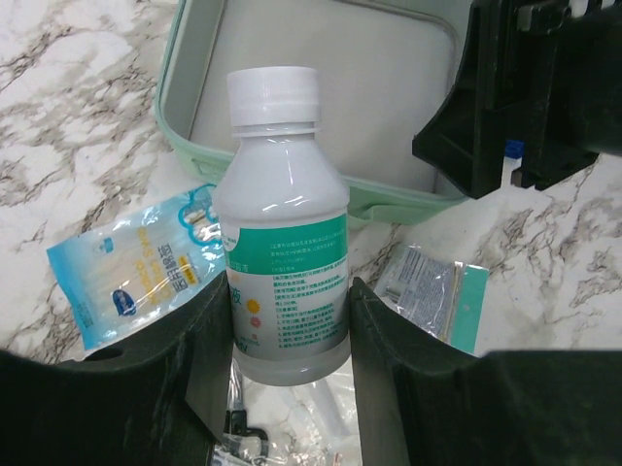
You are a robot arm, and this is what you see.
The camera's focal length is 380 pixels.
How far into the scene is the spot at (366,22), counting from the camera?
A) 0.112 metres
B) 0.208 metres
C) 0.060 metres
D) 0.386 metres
D) 0.386 metres
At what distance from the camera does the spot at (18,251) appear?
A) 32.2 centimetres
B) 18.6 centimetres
A) 32.2 centimetres
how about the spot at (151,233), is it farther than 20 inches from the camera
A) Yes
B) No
B) No
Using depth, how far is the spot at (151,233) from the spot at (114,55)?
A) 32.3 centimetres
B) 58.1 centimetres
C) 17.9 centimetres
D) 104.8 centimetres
C) 17.9 centimetres
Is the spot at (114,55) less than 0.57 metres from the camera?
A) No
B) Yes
B) Yes
